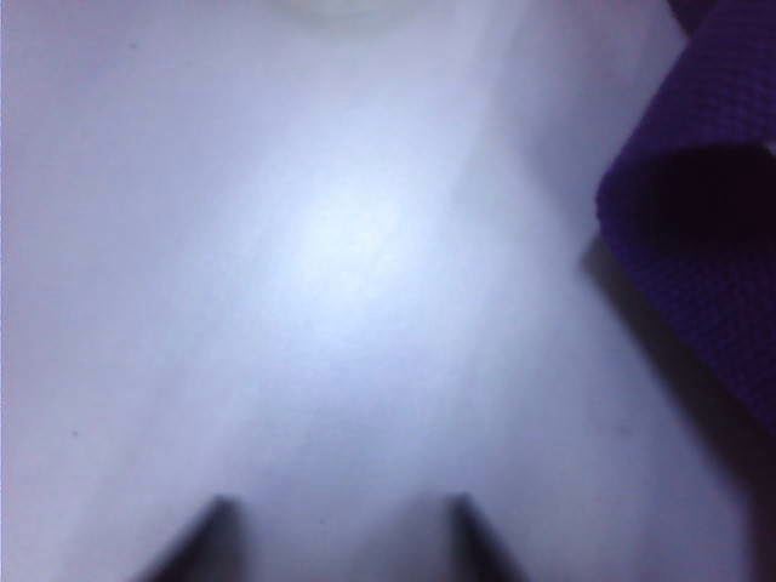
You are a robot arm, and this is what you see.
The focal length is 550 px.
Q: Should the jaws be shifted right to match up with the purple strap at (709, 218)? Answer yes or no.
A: Yes
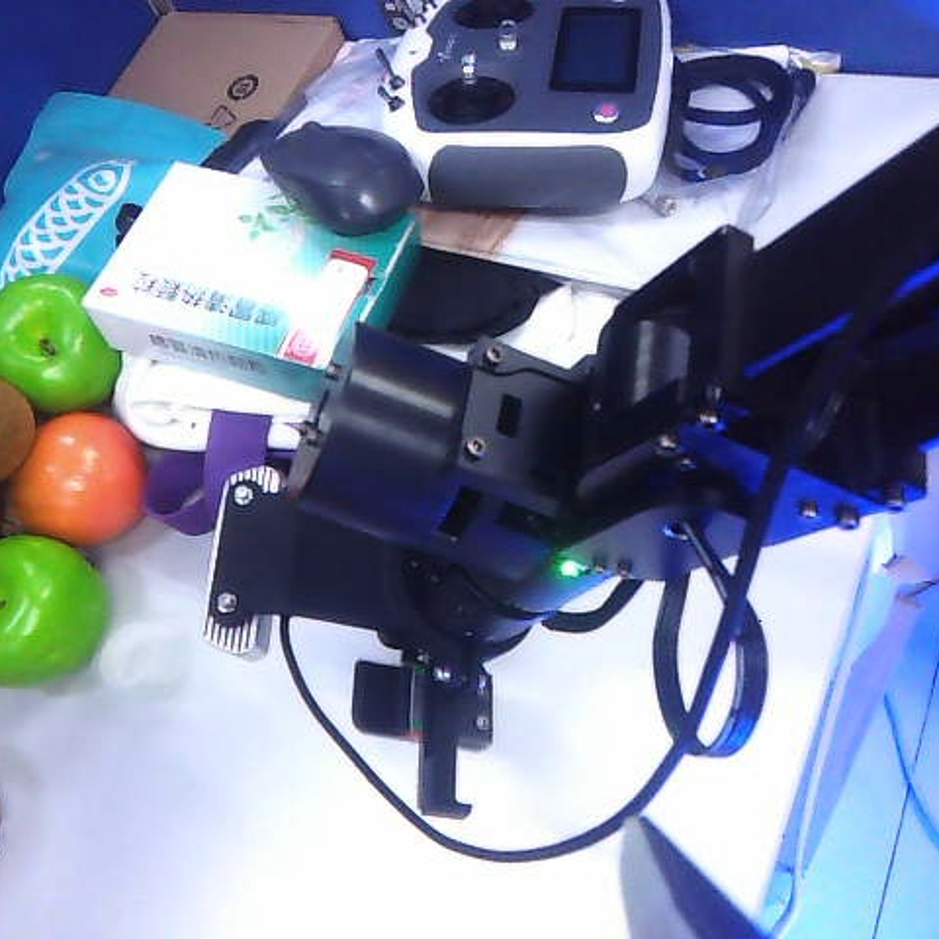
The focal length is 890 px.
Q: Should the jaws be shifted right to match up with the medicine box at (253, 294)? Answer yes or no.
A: No
